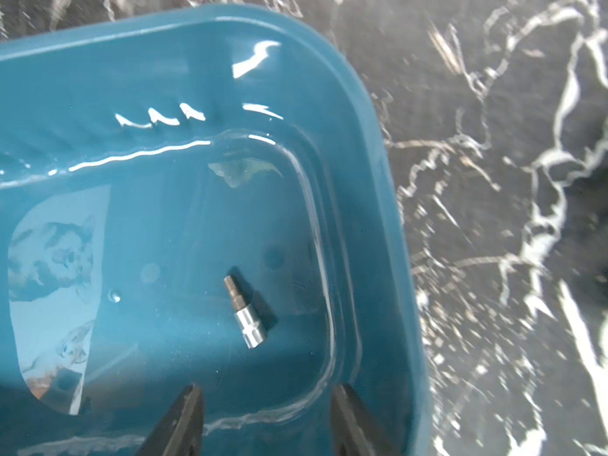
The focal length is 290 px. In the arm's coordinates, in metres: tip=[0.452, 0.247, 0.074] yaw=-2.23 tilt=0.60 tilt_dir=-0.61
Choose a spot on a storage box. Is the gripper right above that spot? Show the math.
Storage box: pixel (133, 56)
Going straight down, the gripper lands at: (272, 354)
Offset right in the picture ≈ -0.053 m
Offset up in the picture ≈ 0.114 m
Picture right, in the arm's axes = (cos(yaw), sin(yaw)) = (cos(-2.23), sin(-2.23)) = (-0.612, -0.790)
Picture up, in the arm's axes = (-sin(yaw), cos(yaw)) = (0.790, -0.612)
Move = offset right × picture right + offset up × picture up = -0.053 × (-0.612, -0.790) + 0.114 × (0.790, -0.612) = (0.122, -0.028) m
Goal = tip + move = (0.452, 0.247) + (0.122, -0.028) = (0.574, 0.219) m
Length of the move = √(0.122² + (-0.028)²) = 0.125 m
Lined up (within 0.02 m)? 0.125 ≥ 0.02, so no
